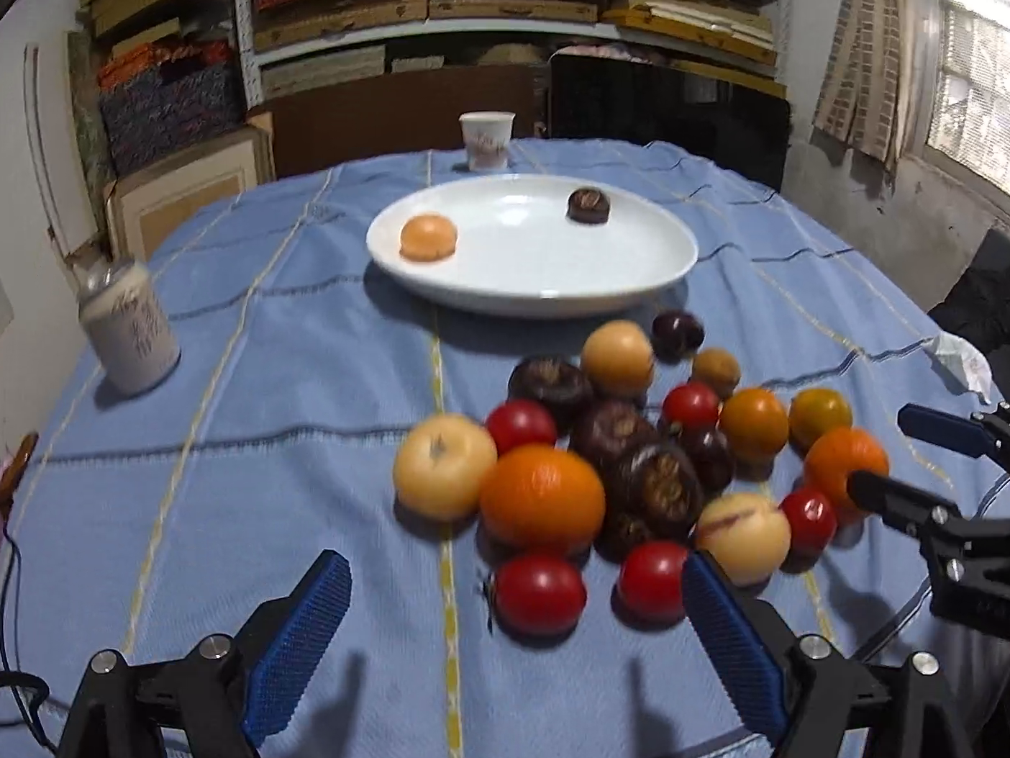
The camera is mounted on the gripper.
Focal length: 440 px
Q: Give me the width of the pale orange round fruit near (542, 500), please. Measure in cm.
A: 4.4
